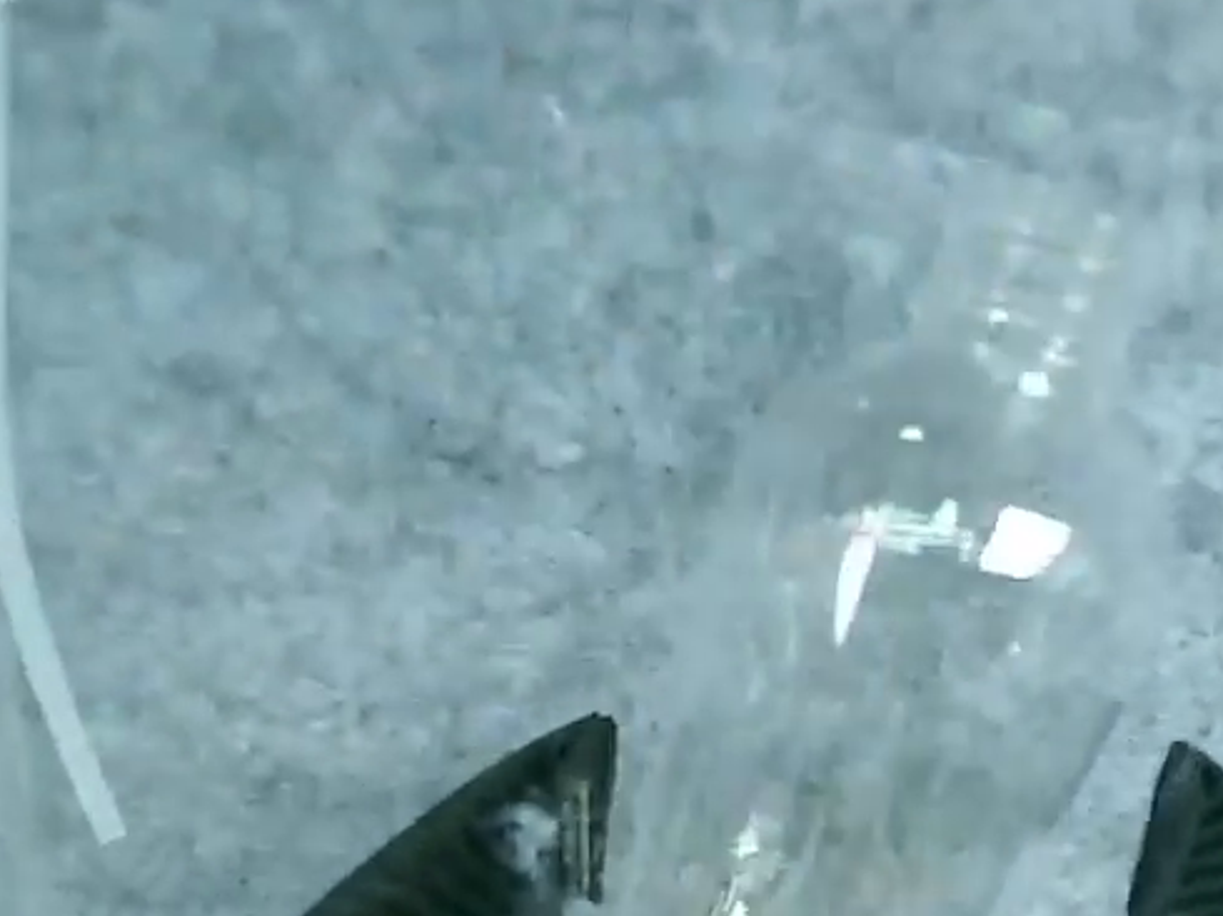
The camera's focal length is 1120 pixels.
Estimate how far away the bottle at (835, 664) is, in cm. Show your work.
Real span ≈ 5.5 cm
Edges: (683, 600), (1085, 771)
Span in the image = √((1085 - 683)² + (771 - 600)²) = 437 px
Depth = focal length × real span / span in the image = 1120 × 5.5 / 437 = 14.1 cm
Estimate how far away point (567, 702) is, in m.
0.140
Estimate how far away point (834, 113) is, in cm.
10.9
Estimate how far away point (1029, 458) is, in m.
0.123
